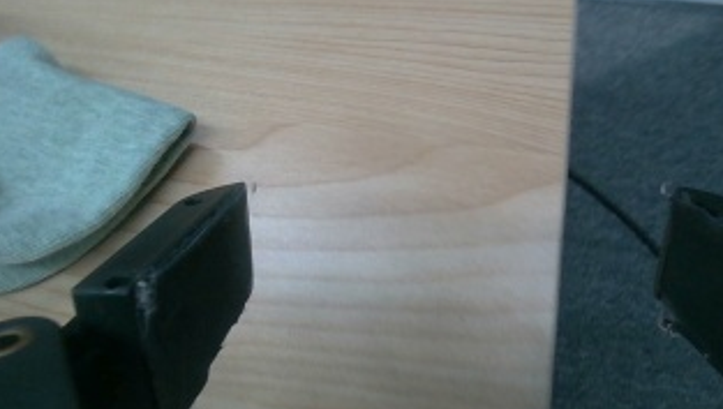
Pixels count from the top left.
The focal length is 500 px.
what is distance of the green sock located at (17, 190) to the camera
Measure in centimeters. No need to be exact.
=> About 17 centimeters
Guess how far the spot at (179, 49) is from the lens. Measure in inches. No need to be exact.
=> About 8 inches
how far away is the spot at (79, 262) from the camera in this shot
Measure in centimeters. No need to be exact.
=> About 15 centimeters
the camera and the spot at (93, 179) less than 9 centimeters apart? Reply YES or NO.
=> NO
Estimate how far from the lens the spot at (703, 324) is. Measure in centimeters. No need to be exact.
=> About 8 centimeters
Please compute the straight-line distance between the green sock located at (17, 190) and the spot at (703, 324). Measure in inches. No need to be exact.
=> About 7 inches
